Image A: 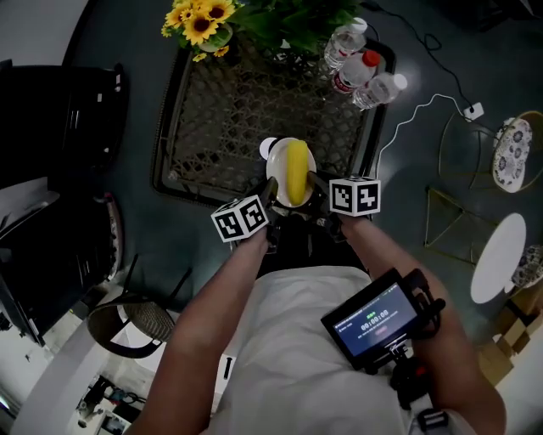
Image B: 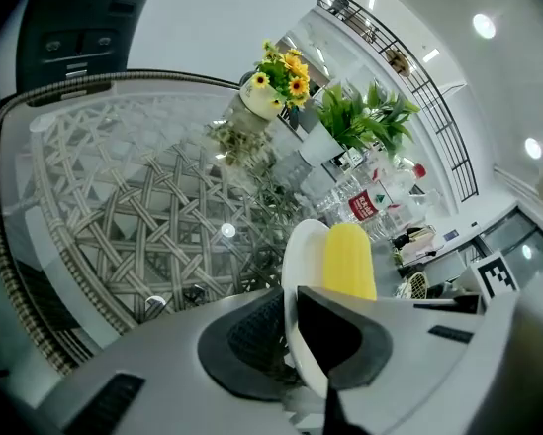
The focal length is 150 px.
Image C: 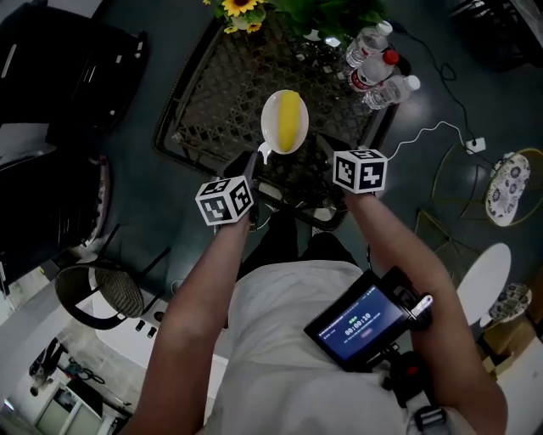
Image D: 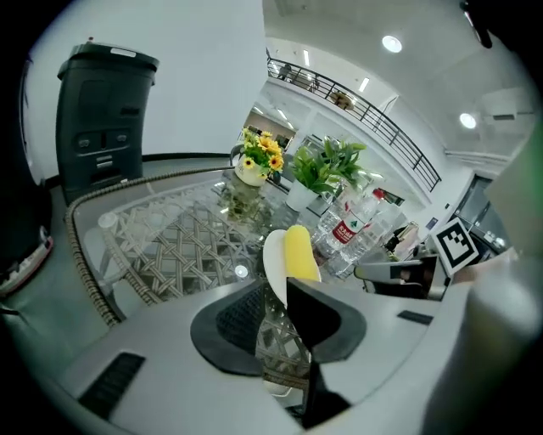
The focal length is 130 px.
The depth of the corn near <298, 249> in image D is 22.5 cm.
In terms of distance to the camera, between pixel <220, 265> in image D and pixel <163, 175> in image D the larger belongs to pixel <163, 175> in image D.
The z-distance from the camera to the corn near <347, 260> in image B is 12.7 cm.
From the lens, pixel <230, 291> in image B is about 12.8 cm away.
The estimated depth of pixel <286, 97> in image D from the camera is 352.4 cm.
